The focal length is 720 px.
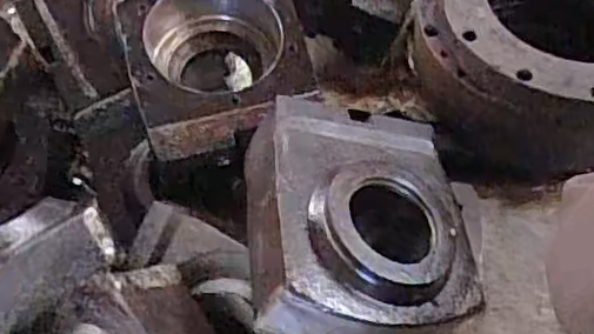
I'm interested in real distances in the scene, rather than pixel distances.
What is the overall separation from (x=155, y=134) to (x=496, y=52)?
0.972ft

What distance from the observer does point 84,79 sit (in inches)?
29.32

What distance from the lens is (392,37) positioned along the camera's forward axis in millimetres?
815

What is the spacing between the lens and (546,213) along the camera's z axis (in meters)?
0.72

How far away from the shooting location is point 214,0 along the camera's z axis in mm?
701

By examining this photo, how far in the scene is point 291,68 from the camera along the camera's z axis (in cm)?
63.4

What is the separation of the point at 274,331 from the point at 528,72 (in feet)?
0.99

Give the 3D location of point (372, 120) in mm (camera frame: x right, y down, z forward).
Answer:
(63, -39, 596)

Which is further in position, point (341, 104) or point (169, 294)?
point (341, 104)

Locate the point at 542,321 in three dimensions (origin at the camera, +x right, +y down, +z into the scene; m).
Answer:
(0.226, 0.143, 0.650)

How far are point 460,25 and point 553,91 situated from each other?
104mm

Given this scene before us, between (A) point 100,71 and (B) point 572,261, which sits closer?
(B) point 572,261

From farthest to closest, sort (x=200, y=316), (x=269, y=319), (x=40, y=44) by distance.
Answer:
1. (x=40, y=44)
2. (x=200, y=316)
3. (x=269, y=319)

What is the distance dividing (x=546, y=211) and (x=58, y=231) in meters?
0.46

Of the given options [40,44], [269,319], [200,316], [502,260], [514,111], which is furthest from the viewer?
[40,44]

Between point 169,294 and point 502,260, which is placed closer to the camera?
point 169,294

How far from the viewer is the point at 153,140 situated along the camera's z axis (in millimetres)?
605

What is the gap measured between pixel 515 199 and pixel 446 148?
0.297 ft

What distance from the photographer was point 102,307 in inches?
20.11

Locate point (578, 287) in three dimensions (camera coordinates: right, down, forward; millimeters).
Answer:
(150, 65, 374)

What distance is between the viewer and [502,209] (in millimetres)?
732

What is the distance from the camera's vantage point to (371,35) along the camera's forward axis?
2.677ft

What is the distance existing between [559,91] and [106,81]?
1.415 ft
